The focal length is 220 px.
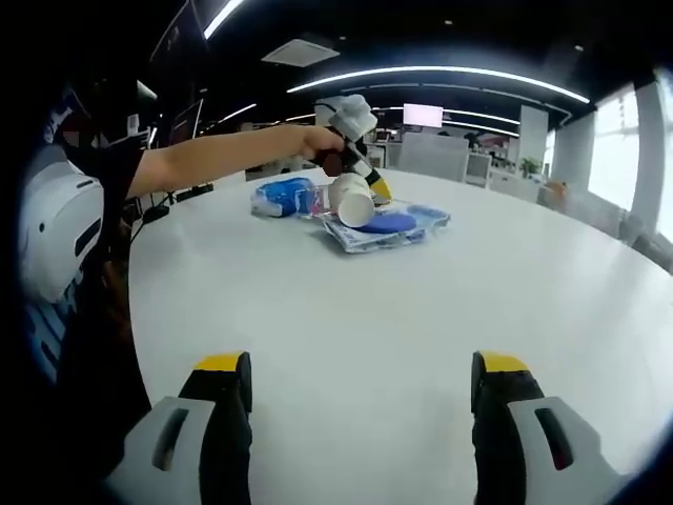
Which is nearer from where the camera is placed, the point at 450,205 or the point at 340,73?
the point at 450,205

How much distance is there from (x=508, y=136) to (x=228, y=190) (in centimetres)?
597.5

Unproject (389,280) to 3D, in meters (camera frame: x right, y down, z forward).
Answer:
(0.040, 0.026, 0.241)

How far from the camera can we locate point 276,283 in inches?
9.16

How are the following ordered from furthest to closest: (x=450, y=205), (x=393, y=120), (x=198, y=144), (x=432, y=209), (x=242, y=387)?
(x=393, y=120) → (x=450, y=205) → (x=432, y=209) → (x=198, y=144) → (x=242, y=387)

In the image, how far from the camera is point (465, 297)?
0.214 meters

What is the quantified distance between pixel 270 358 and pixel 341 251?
17.6 cm

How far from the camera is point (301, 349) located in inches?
6.24

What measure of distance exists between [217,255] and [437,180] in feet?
2.965

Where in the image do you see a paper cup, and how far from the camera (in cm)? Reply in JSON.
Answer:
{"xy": [352, 202], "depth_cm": 30.6}

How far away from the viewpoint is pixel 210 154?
0.265 m

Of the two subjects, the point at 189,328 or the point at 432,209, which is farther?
the point at 432,209

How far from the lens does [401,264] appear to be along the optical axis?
27.1cm

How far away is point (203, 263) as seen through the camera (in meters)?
0.264

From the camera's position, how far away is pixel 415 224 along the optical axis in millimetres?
340

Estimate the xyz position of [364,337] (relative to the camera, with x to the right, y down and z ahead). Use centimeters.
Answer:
(0.9, 6.5, 17.2)

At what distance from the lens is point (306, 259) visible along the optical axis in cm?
28.0

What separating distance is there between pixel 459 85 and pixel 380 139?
2.706 m
